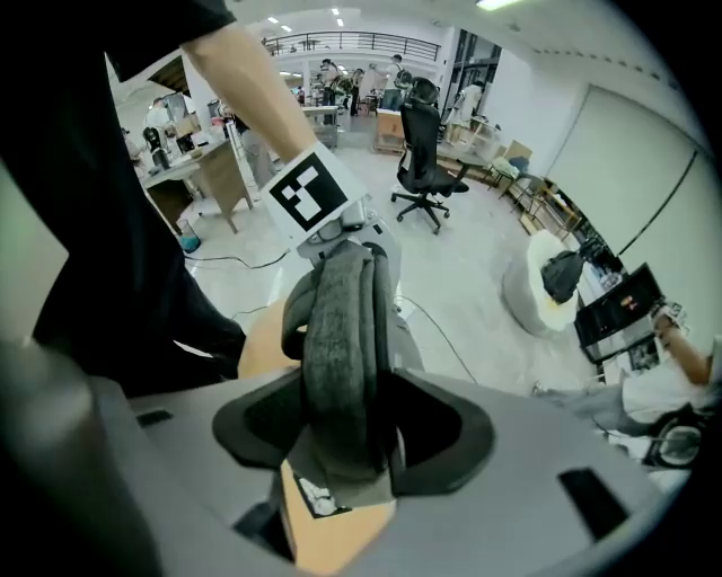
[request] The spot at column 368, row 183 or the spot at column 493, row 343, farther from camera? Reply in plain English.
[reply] In this photo, of the spot at column 368, row 183 and the spot at column 493, row 343, the more distant one is the spot at column 368, row 183.
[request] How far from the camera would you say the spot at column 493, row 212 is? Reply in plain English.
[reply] The distance from the camera to the spot at column 493, row 212 is 1.86m.
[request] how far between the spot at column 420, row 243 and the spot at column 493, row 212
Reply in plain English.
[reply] Going straight from the spot at column 420, row 243 to the spot at column 493, row 212 covers 1.55m.
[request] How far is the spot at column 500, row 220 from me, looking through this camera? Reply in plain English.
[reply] From the lens, the spot at column 500, row 220 is about 1.78m away.
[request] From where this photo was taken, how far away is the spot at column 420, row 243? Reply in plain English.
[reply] Along the camera's viewing axis, the spot at column 420, row 243 is 1.40m out.
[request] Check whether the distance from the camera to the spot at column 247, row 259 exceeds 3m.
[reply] no
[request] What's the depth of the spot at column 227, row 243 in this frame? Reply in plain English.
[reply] The range from the camera to the spot at column 227, row 243 is 1.31m.
